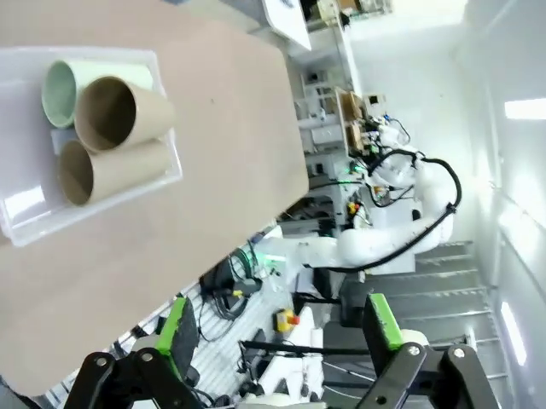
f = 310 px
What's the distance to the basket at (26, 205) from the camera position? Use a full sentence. Along the camera's viewing axis, the basket at (26, 205) is 11.7 in out.
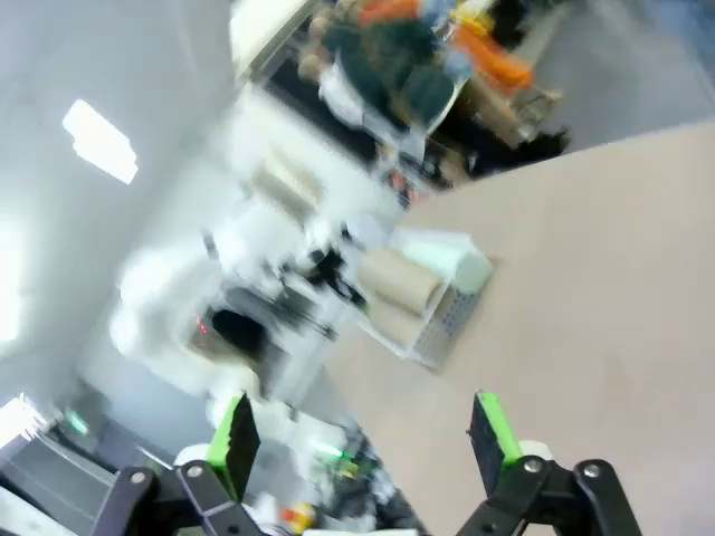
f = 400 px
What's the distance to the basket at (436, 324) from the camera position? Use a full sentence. Along the camera's viewing axis, the basket at (436, 324) is 23.9 in out.
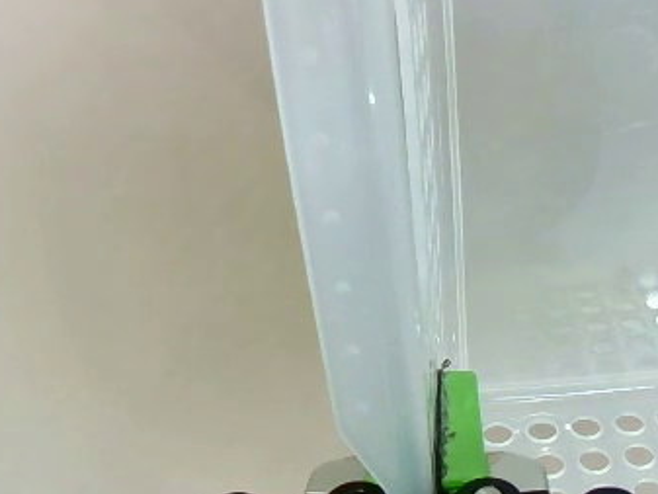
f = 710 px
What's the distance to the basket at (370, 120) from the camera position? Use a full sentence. Along the camera's viewing axis, the basket at (370, 120) is 3.0 in out.
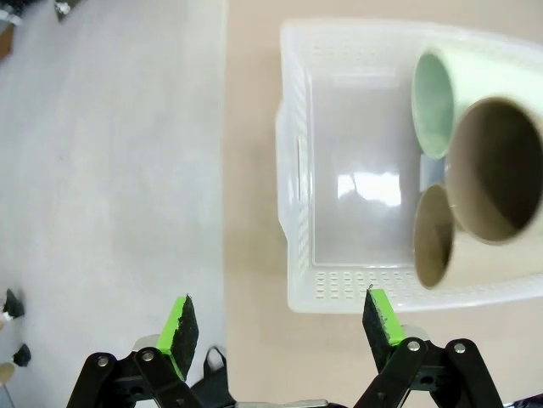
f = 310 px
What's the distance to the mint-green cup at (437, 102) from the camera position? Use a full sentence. Along the camera's viewing axis, the mint-green cup at (437, 102) is 9.4 in out.
